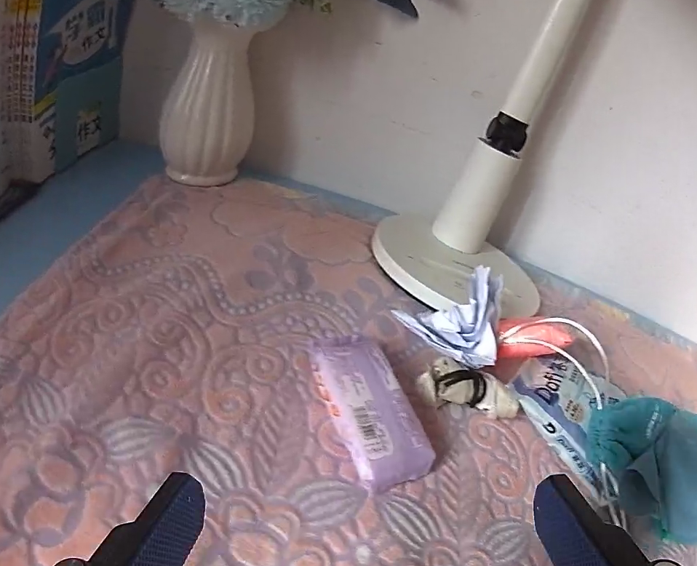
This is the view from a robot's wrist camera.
In terms of distance to the camera, between the packet at (373,422) and the vase at (208,102) the larger belongs to the vase.
Between pixel (20,487) and the cloth at (28,422), the one more in the foreground is pixel (20,487).
Pixel (289,12) sits three hundred seventy-one millimetres from the camera.
Pixel (382,166) lies at roughly four hundred fifty-one millimetres from the camera.
